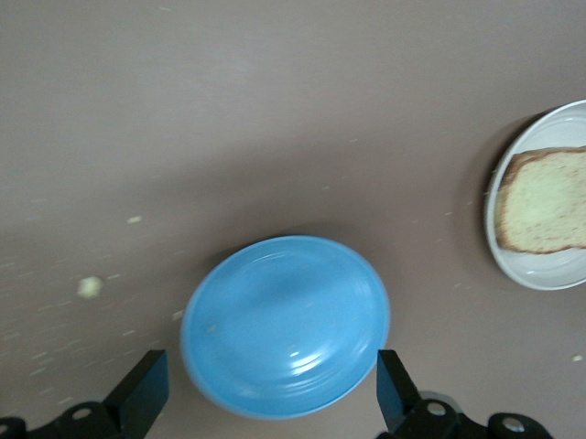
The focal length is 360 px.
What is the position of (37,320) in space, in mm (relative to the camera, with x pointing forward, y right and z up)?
(319, -235, -88)

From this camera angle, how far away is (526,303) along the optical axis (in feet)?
1.373

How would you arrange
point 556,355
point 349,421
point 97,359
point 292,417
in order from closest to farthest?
point 97,359 → point 292,417 → point 349,421 → point 556,355

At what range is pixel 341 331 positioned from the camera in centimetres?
37.3

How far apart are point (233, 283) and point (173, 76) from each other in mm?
188

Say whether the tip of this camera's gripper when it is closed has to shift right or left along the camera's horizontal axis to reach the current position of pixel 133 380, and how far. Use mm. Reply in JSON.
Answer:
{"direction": "left", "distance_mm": 47}

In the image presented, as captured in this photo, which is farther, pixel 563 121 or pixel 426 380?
pixel 426 380

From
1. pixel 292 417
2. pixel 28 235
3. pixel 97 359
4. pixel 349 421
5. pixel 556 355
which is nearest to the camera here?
pixel 28 235

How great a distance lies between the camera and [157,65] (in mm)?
283

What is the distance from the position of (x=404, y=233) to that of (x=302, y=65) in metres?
0.190

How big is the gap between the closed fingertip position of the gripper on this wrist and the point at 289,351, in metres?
0.218

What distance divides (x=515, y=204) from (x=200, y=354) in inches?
13.63

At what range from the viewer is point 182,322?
0.327 metres

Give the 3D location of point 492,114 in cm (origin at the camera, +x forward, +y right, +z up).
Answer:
(34.6, 19.3, 10.7)

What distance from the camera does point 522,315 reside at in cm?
42.2

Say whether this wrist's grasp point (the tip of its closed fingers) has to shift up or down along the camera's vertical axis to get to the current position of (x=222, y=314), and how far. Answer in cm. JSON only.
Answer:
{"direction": "down", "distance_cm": 2.6}

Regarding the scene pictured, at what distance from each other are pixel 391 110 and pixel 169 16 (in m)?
0.203

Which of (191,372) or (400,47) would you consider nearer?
(400,47)

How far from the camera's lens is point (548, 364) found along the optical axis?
45.1 centimetres

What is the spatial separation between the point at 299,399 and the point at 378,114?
30.2cm

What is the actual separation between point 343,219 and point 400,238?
0.066 m

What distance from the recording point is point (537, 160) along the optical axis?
13.60 inches

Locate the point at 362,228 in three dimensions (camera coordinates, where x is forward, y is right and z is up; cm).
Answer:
(35.4, 6.6, -0.5)

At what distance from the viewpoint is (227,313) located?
344 mm

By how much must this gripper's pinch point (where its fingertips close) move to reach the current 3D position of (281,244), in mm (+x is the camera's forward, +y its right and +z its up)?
(164, -3, 43)

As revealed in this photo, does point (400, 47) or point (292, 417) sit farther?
point (292, 417)

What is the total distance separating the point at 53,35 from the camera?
26.5cm
